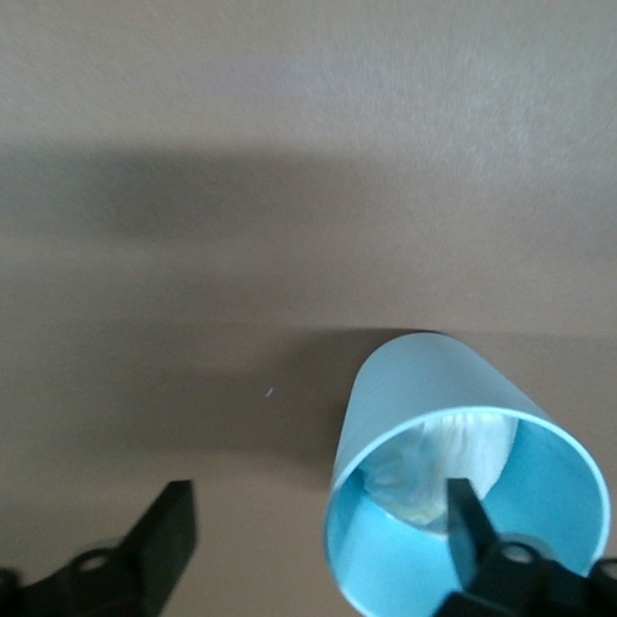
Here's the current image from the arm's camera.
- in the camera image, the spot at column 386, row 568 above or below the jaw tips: below
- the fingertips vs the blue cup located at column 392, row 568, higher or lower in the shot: higher
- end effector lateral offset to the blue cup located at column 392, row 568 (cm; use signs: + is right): +2
